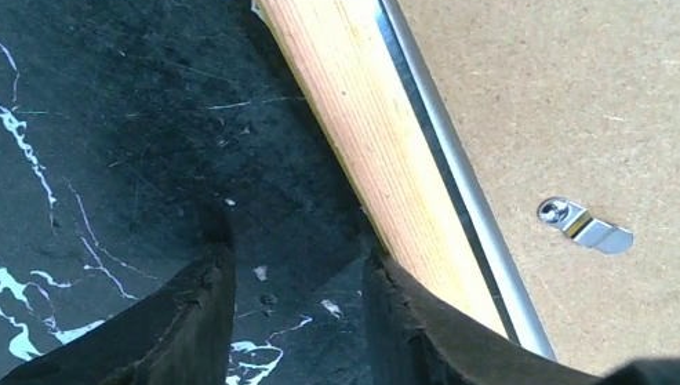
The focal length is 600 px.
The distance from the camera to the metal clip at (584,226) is 6.8 in.
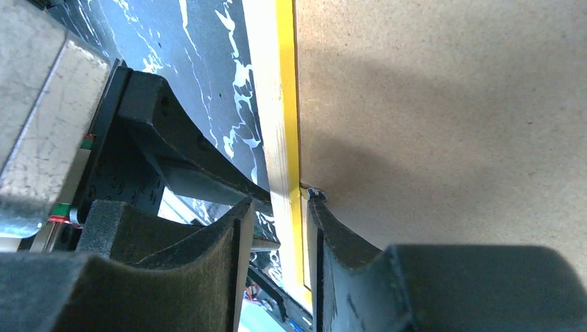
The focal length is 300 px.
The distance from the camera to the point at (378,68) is 3.7 in.
